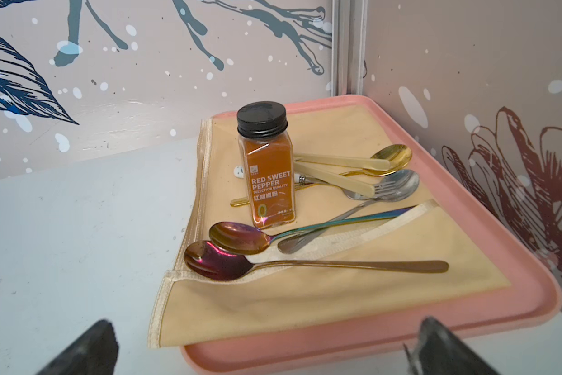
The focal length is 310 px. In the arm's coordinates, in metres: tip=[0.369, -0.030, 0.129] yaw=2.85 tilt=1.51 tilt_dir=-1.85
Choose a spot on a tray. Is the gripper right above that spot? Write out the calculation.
Tray: pixel (521, 305)
Spot straight below the gripper: below the picture
Offset right in the picture ~ 0.166 m
Offset up in the picture ~ 0.080 m
Picture right, in the arm's axes = (cos(yaw), sin(yaw)) = (cos(2.85), sin(2.85)) = (-0.958, 0.287)
Picture up, in the arm's axes = (-sin(yaw), cos(yaw)) = (-0.287, -0.958)
Move = offset right * picture right + offset up * picture up = 0.166 * (-0.958, 0.287) + 0.080 * (-0.287, -0.958) = (-0.182, -0.029) m
Target = tip + move = (0.369, -0.030) + (-0.182, -0.029) = (0.187, -0.059) m
Length of the move = sqrt((-0.182)**2 + (-0.029)**2) = 0.184 m
Lined up (within 0.02 m)? 0.184 >= 0.02, so no
